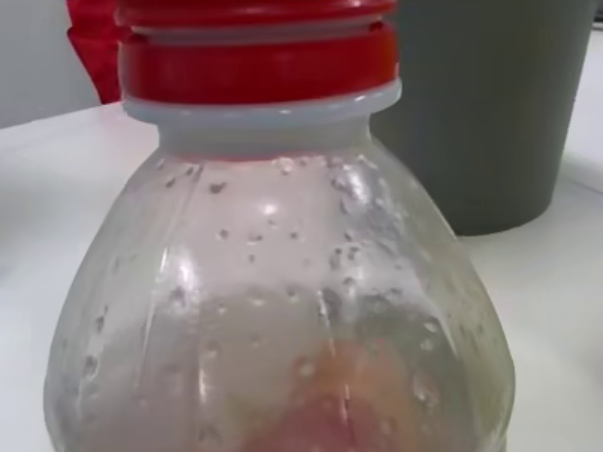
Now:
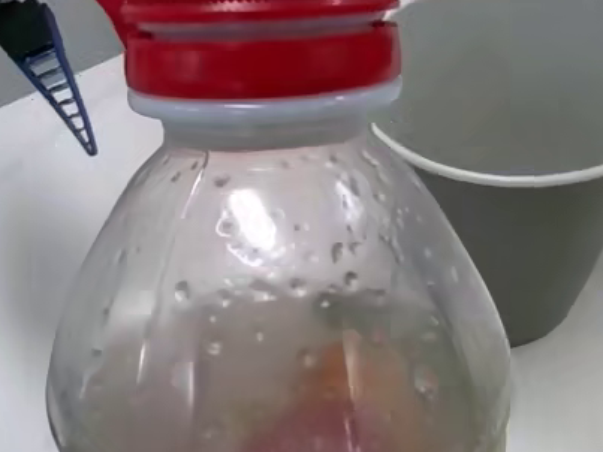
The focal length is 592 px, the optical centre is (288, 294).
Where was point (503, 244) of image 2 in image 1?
[461, 13]
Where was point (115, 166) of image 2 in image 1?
[92, 154]
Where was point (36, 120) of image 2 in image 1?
[25, 134]
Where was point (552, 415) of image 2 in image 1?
[536, 274]
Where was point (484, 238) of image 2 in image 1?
[441, 6]
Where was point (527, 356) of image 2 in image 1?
[503, 239]
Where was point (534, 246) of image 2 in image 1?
[492, 15]
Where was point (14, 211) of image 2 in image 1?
out of view
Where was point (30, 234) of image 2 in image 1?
out of view
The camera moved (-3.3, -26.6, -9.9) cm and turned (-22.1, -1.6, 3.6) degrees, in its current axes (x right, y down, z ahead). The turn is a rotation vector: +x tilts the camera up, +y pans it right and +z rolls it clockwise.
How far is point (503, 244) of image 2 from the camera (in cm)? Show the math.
In image 1: (461, 13)
Lens distortion: small
Corrected for the turn = (461, 13) rotated by (22.1, 1.6, -3.6) degrees = (509, -375)
Parallax in y = -375 - 244 = -619 px
Pixels from centre = -375 - 294 = -669 px
Depth = (focal length × move down - pixels from centre × move ahead) / parallax = (592 × (-26.6) - (-669) × (-9.9)) / (-619) = (-15747.2 - 6623.1) / (-619) = -22370.3 / (-619) = 36.1 cm
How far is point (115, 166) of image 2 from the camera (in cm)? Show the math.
In image 1: (92, 154)
Lens distortion: small
Corrected for the turn = (92, 154) rotated by (22.1, 1.6, -3.6) degrees = (58, -108)
Parallax in y = -108 - 166 = -274 px
Pixels from centre = -108 - 294 = -402 px
Depth = (focal length × move down - pixels from centre × move ahead) / parallax = (592 × (-26.6) - (-402) × (-9.9)) / (-274) = (-15747.2 - 3979.8) / (-274) = -19727 / (-274) = 72.0 cm
